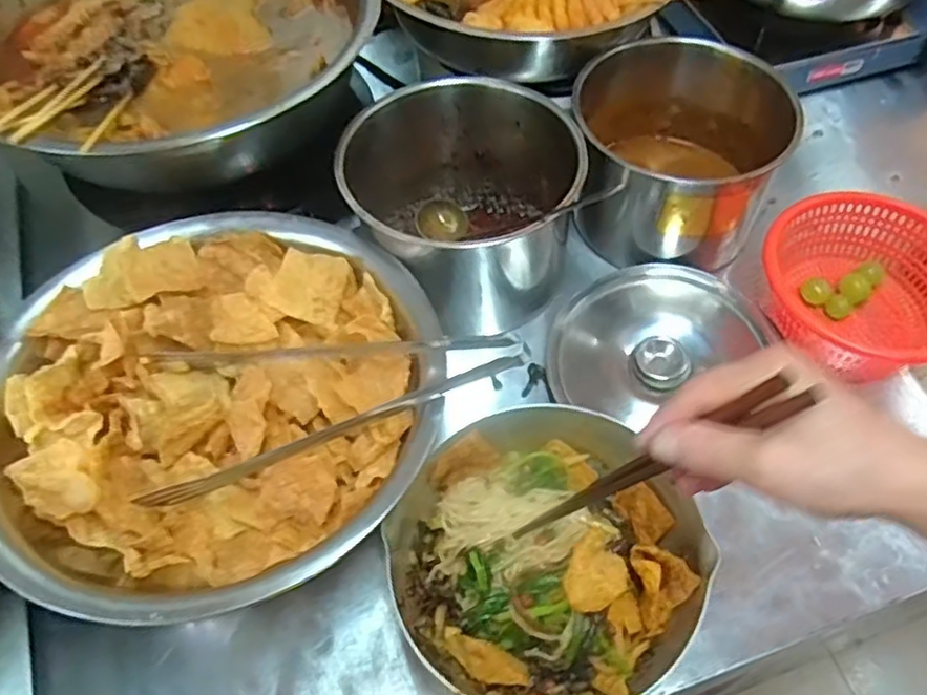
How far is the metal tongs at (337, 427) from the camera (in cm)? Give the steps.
Endpoints: (167, 360), (527, 345)
Physical size: about 26.0 cm
Size in pixels = sqrt((527 - 167)^2 + (360 - 345)^2) = 360 px
Focal length: about 710 px
Distance from the camera = focal length * physical size / size in pixels = 710 * 26.0 / 360 = 51.3 cm
